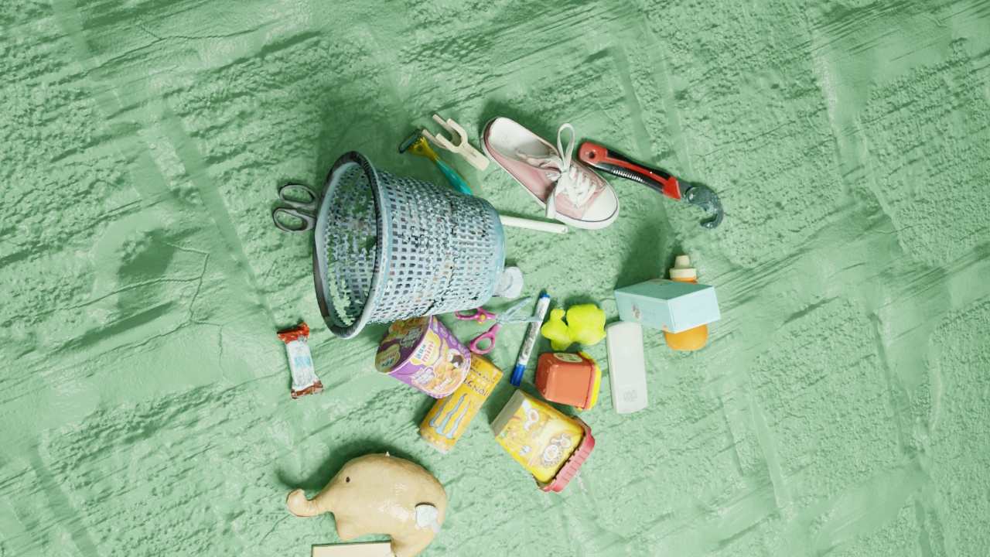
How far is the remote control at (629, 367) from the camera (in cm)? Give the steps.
Edge pixels: (622, 321), (631, 412)
True span across the line of sight ≈ 14.6 cm
Apparent span = √((631 - 622)² + (412 - 321)²) = 91 px
Focal length ≈ 710 px
Depth = focal length · true span / apparent span = 710 · 14.6 / 91 = 113.9 cm
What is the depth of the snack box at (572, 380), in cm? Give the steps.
Edge pixels: (534, 380), (600, 380)
True span across the line of sight ≈ 9.8 cm
Apparent span = 600 - 534 = 66 px
Depth = focal length · true span / apparent span = 710 · 9.8 / 66 = 105.4 cm
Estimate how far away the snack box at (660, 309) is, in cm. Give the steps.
Edge pixels: (615, 299), (719, 311)
True span across the line of sight ≈ 15.5 cm
Apparent span = √((719 - 615)² + (311 - 299)²) = 105 px
Depth = focal length · true span / apparent span = 710 · 15.5 / 105 = 104.8 cm
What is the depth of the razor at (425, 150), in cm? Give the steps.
Edge pixels: (411, 133), (472, 194)
True span across the line of sight ≈ 12.0 cm
Apparent span = √((472 - 411)² + (194 - 133)²) = 86 px
Depth = focal length · true span / apparent span = 710 · 12.0 / 86 = 99.1 cm
